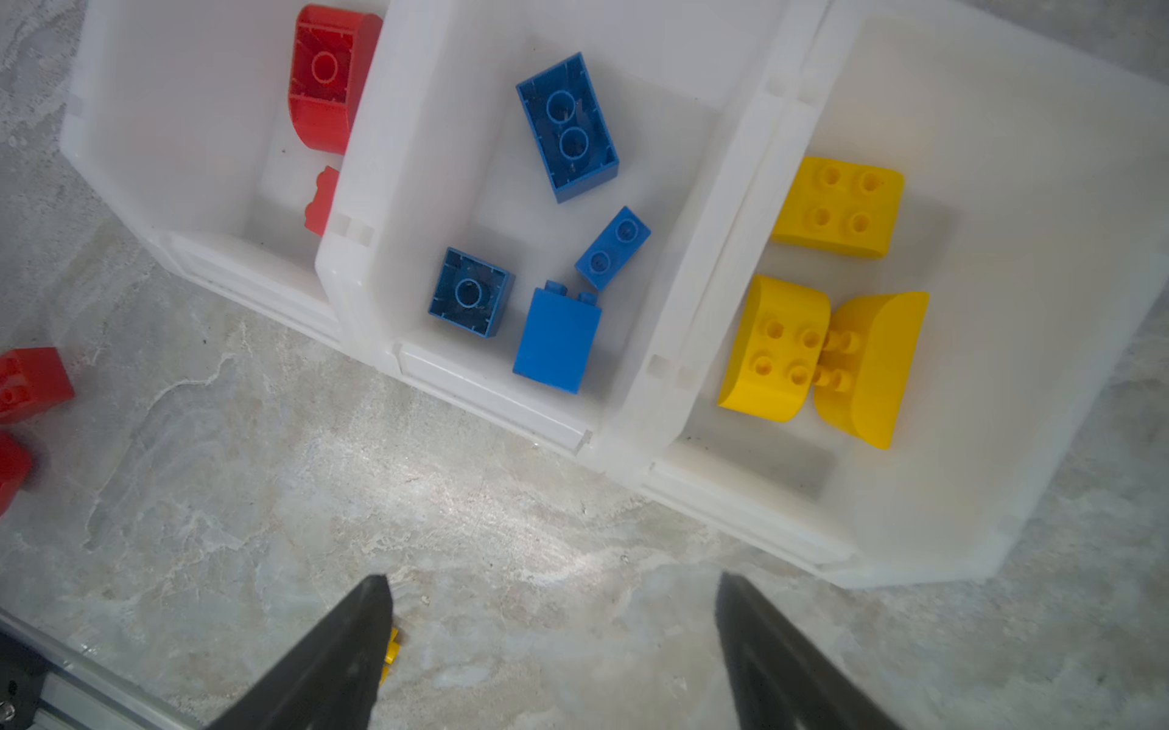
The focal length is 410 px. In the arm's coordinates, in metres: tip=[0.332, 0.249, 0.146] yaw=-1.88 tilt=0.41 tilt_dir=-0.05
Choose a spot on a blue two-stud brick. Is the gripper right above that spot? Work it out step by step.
Blue two-stud brick: at (472, 290)
Where the gripper would land: (574, 466)
Gap right in the image ≈ -0.052 m
Gap up in the image ≈ 0.078 m
Image right, in the arm's axes = (cos(yaw), sin(yaw)) = (cos(-1.88), sin(-1.88)) = (-0.304, -0.953)
Image up, in the arm's axes = (-sin(yaw), cos(yaw)) = (0.953, -0.304)
Move = gap right × image right + gap up × image up = -0.052 × (-0.304, -0.953) + 0.078 × (0.953, -0.304) = (0.090, 0.026) m
New position = tip + move = (0.332, 0.249) + (0.090, 0.026) = (0.422, 0.275) m
Length of the move = √(0.090² + 0.026²) = 0.094 m
Lined up (within 0.02 m)? 0.094 ≥ 0.02, so no
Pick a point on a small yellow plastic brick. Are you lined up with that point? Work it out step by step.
Small yellow plastic brick: at (838, 214)
Where the gripper would land: (574, 466)
Gap right in the image ≈ 0.114 m
Gap up in the image ≈ 0.107 m
Image right, in the arm's axes = (cos(yaw), sin(yaw)) = (cos(-1.88), sin(-1.88)) = (-0.304, -0.953)
Image up, in the arm's axes = (-sin(yaw), cos(yaw)) = (0.953, -0.304)
Move = gap right × image right + gap up × image up = 0.114 × (-0.304, -0.953) + 0.107 × (0.953, -0.304) = (0.067, -0.141) m
New position = tip + move = (0.332, 0.249) + (0.067, -0.141) = (0.399, 0.108) m
Length of the move = √(0.067² + (-0.141)²) = 0.156 m
Lined up (within 0.02 m)? 0.156 ≥ 0.02, so no
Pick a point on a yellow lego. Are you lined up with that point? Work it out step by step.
Yellow lego: at (866, 358)
Where the gripper would land: (574, 466)
Gap right in the image ≈ 0.123 m
Gap up in the image ≈ 0.048 m
Image right, in the arm's axes = (cos(yaw), sin(yaw)) = (cos(-1.88), sin(-1.88)) = (-0.304, -0.953)
Image up, in the arm's axes = (-sin(yaw), cos(yaw)) = (0.953, -0.304)
Move = gap right × image right + gap up × image up = 0.123 × (-0.304, -0.953) + 0.048 × (0.953, -0.304) = (0.008, -0.132) m
New position = tip + move = (0.332, 0.249) + (0.008, -0.132) = (0.340, 0.117) m
Length of the move = √(0.008² + (-0.132)²) = 0.132 m
Lined up (within 0.02 m)? 0.132 ≥ 0.02, so no
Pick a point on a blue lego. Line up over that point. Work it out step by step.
Blue lego: at (558, 97)
Where the gripper would land: (574, 466)
Gap right in the image ≈ -0.009 m
Gap up in the image ≈ 0.157 m
Image right, in the arm's axes = (cos(yaw), sin(yaw)) = (cos(-1.88), sin(-1.88)) = (-0.304, -0.953)
Image up, in the arm's axes = (-sin(yaw), cos(yaw)) = (0.953, -0.304)
Move = gap right × image right + gap up × image up = -0.009 × (-0.304, -0.953) + 0.157 × (0.953, -0.304) = (0.152, -0.039) m
New position = tip + move = (0.332, 0.249) + (0.152, -0.039) = (0.484, 0.210) m
Length of the move = √(0.152² + (-0.039)²) = 0.157 m
Lined up before the move (within 0.02 m)? 0.157 ≥ 0.02, so no
